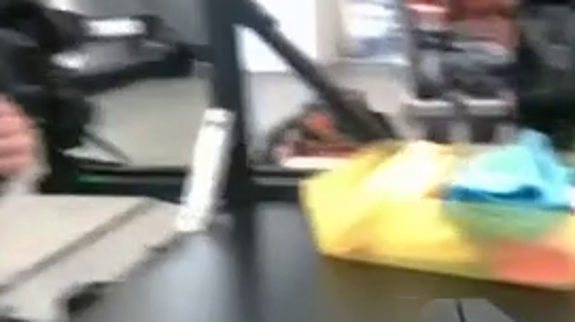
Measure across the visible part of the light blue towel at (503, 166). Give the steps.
True size ≈ 9.2 cm
Edges: (466, 163), (573, 173)
Size in pixels = √((573 - 466)² + (173 - 163)²) = 107 px
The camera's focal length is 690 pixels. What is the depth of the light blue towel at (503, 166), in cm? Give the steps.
Distance from the camera = focal length × true size / size in pixels = 690 × 9.2 / 107 = 59.3 cm
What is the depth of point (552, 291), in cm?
53.2
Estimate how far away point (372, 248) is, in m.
0.589
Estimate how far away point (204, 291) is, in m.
0.560
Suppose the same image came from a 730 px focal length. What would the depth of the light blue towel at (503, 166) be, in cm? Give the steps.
Distance from the camera = focal length × true size / size in pixels = 730 × 9.2 / 107 = 62.8 cm
